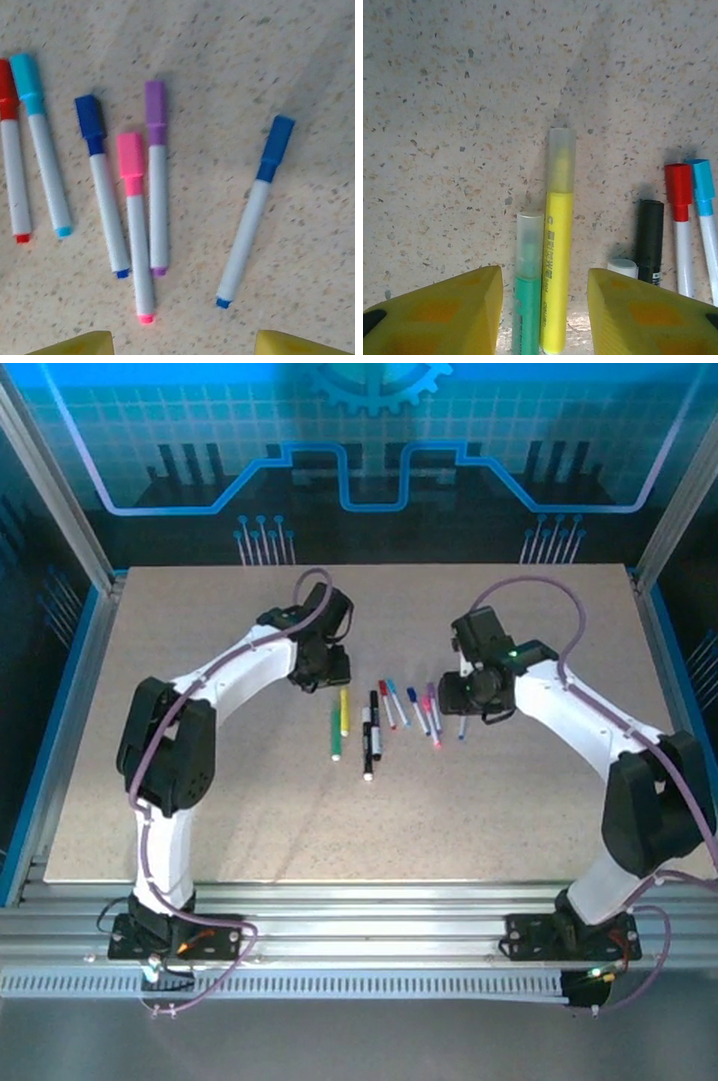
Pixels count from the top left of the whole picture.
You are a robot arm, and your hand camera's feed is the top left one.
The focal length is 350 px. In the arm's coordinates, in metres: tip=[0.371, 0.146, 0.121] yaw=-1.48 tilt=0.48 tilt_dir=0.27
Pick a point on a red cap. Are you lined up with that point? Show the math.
Red cap: at (2, 90)
Spot straight below the gripper: (201, 281)
Error right in the picture ≈ -0.111 m
Error up in the picture ≈ 0.112 m
Picture right, in the arm's axes = (cos(yaw), sin(yaw)) = (cos(-1.48), sin(-1.48)) = (0.091, -0.996)
Picture up, in the arm's axes = (-sin(yaw), cos(yaw)) = (0.996, 0.091)
Move = error right * picture right + error up * picture up = -0.111 * (0.091, -0.996) + 0.112 * (0.996, 0.091) = (0.101, 0.121) m
Target = tip + move = (0.371, 0.146) + (0.101, 0.121) = (0.472, 0.267) m
Length of the move = sqrt(0.101^2 + 0.121^2) = 0.158 m
Lined up (within 0.02 m)? 0.158 >= 0.02, so no
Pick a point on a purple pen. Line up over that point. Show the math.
Purple pen: at (157, 206)
Spot straight below the gripper: (201, 281)
Error right in the picture ≈ -0.023 m
Error up in the picture ≈ 0.043 m
Picture right, in the arm's axes = (cos(yaw), sin(yaw)) = (cos(-1.48), sin(-1.48)) = (0.091, -0.996)
Picture up, in the arm's axes = (-sin(yaw), cos(yaw)) = (0.996, 0.091)
Move = error right * picture right + error up * picture up = -0.023 * (0.091, -0.996) + 0.043 * (0.996, 0.091) = (0.041, 0.027) m
Target = tip + move = (0.371, 0.146) + (0.041, 0.027) = (0.412, 0.173) m
Length of the move = sqrt(0.041^2 + 0.027^2) = 0.049 m
Lined up already (within 0.02 m)? 0.049 >= 0.02, so no
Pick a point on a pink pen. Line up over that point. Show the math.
Pink pen: at (137, 232)
Spot straight below the gripper: (201, 281)
Error right in the picture ≈ -0.036 m
Error up in the picture ≈ 0.028 m
Picture right, in the arm's axes = (cos(yaw), sin(yaw)) = (cos(-1.48), sin(-1.48)) = (0.091, -0.996)
Picture up, in the arm's axes = (-sin(yaw), cos(yaw)) = (0.996, 0.091)
Move = error right * picture right + error up * picture up = -0.036 * (0.091, -0.996) + 0.028 * (0.996, 0.091) = (0.025, 0.038) m
Target = tip + move = (0.371, 0.146) + (0.025, 0.038) = (0.396, 0.184) m
Length of the move = sqrt(0.025^2 + 0.038^2) = 0.045 m
Lined up already (within 0.02 m)? 0.045 >= 0.02, so no
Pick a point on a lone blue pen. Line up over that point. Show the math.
Lone blue pen: at (249, 225)
Spot straight below the gripper: (201, 281)
Error right in the picture ≈ 0.026 m
Error up in the picture ≈ 0.033 m
Picture right, in the arm's axes = (cos(yaw), sin(yaw)) = (cos(-1.48), sin(-1.48)) = (0.091, -0.996)
Picture up, in the arm's axes = (-sin(yaw), cos(yaw)) = (0.996, 0.091)
Move = error right * picture right + error up * picture up = 0.026 * (0.091, -0.996) + 0.033 * (0.996, 0.091) = (0.035, -0.023) m
Target = tip + move = (0.371, 0.146) + (0.035, -0.023) = (0.406, 0.123) m
Length of the move = sqrt(0.035^2 + (-0.023)^2) = 0.042 m
Lined up already (within 0.02 m)? 0.042 >= 0.02, so no
